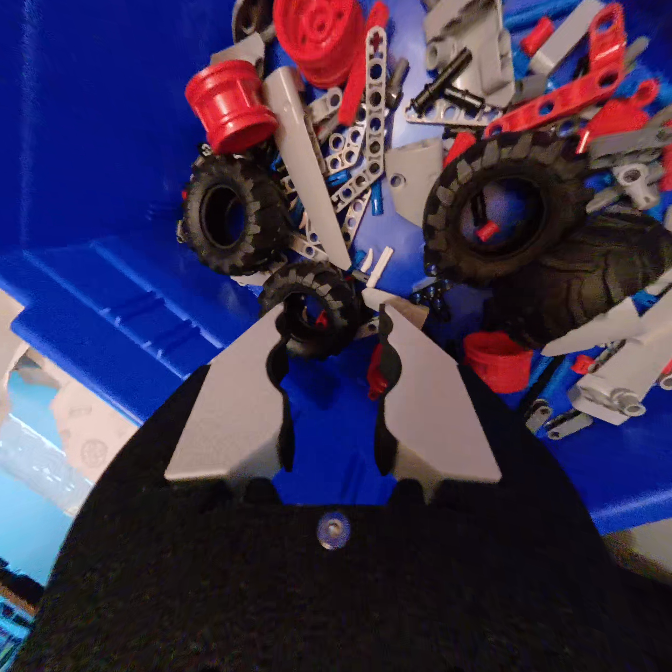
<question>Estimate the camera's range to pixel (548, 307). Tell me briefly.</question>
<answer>Pixel (548, 307) sits 3.8 in from the camera.</answer>
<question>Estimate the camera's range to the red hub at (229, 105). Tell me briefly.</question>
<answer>The red hub at (229, 105) sits 4.2 in from the camera.</answer>
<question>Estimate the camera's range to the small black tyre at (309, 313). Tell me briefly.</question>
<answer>The small black tyre at (309, 313) sits 7.0 in from the camera.</answer>
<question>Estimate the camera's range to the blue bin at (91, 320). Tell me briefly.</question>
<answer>The blue bin at (91, 320) sits 4.8 in from the camera.</answer>
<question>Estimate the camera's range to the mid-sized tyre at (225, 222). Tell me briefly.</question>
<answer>The mid-sized tyre at (225, 222) sits 6.1 in from the camera.</answer>
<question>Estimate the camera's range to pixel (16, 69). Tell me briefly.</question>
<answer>Pixel (16, 69) sits 3.3 in from the camera.</answer>
